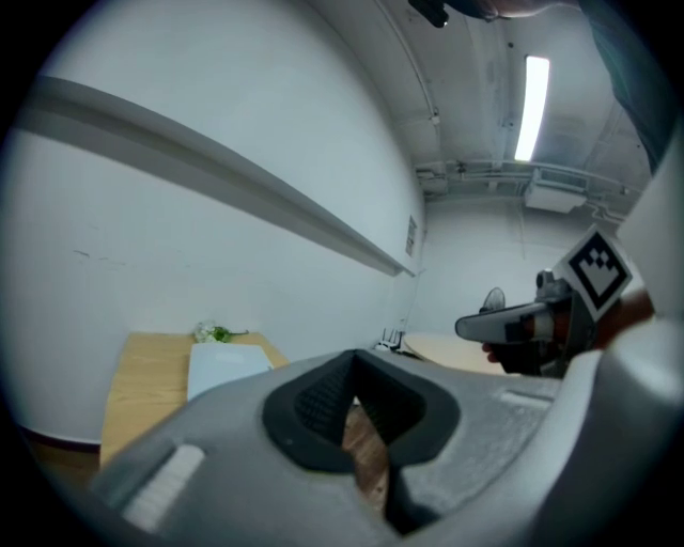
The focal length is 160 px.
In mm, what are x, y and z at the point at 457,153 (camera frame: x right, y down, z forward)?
(1687, -1814, 1814)

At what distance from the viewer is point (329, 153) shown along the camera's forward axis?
0.885 metres

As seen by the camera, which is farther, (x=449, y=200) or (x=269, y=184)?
(x=449, y=200)

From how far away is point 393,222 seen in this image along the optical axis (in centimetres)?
178.0

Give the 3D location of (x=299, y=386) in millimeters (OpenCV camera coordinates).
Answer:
(-20, 50, 61)

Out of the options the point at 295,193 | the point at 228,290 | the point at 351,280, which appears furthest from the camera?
the point at 351,280

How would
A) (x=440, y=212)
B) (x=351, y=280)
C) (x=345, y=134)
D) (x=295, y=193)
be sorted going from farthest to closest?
(x=440, y=212) → (x=351, y=280) → (x=345, y=134) → (x=295, y=193)

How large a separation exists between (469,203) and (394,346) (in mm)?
2932

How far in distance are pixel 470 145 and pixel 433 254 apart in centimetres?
191.9

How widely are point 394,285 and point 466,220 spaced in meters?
1.894

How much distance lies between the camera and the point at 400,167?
1.809 meters

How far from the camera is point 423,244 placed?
2.953 meters

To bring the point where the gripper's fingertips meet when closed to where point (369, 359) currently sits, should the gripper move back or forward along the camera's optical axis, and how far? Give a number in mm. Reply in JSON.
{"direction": "back", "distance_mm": 19}

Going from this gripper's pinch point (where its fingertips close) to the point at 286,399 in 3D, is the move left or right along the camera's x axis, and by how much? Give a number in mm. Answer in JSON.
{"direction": "left", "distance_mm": 31}

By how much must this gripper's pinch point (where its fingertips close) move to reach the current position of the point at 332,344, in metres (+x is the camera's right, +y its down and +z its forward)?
(-0.130, 0.607, 1.301)

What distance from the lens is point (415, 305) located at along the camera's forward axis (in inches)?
112.10

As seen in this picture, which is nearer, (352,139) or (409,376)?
(409,376)

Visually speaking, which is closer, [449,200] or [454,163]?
[454,163]

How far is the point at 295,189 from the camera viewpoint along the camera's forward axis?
2.492 feet

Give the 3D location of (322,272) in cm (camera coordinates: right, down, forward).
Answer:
(-18.2, 0.0, 121.5)

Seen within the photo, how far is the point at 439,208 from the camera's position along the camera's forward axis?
2860 millimetres

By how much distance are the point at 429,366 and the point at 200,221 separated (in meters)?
0.896

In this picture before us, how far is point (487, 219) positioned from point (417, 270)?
1.645m

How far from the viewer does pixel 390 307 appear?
93.77 inches

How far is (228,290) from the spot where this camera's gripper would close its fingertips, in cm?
83.8

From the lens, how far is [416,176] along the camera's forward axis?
7.921ft

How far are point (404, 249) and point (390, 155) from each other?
4.013ft
